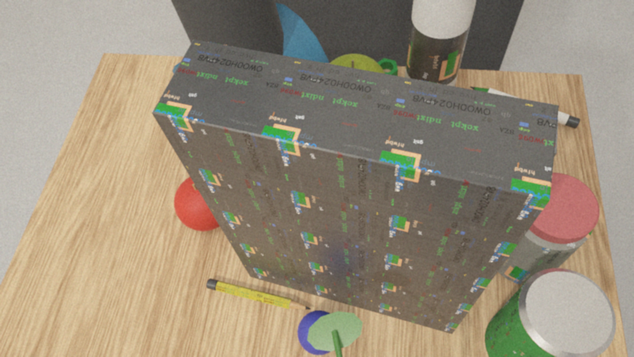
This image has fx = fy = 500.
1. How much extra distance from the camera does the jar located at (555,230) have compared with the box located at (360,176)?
127 mm
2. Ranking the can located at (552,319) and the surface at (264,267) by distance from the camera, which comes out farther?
the surface at (264,267)
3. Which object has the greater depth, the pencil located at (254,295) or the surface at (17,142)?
the surface at (17,142)
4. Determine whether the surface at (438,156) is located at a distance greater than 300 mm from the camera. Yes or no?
no
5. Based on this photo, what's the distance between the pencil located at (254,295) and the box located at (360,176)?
271 mm
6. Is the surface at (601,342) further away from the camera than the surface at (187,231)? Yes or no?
no
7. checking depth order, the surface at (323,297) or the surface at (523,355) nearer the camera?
the surface at (523,355)
